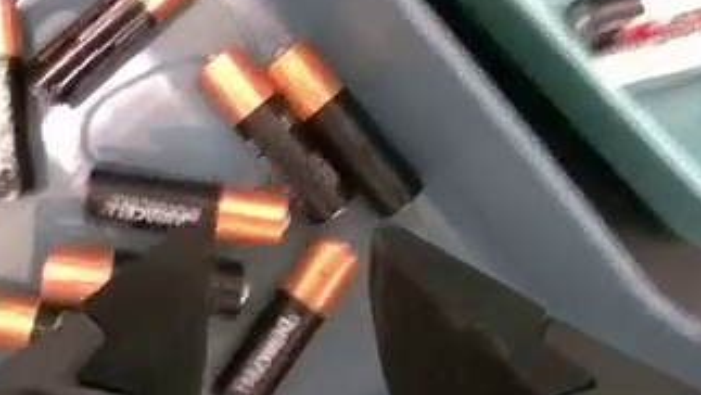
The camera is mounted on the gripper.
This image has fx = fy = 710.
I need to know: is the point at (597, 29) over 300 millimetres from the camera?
no
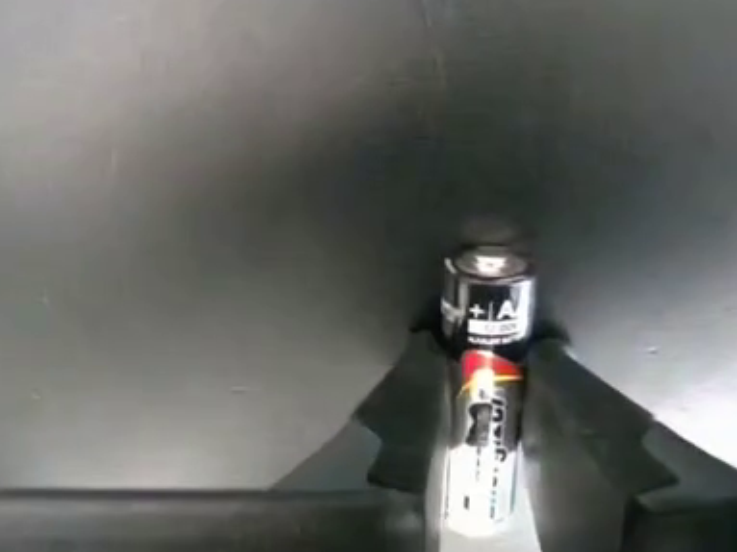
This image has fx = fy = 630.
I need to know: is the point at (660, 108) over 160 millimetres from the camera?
no
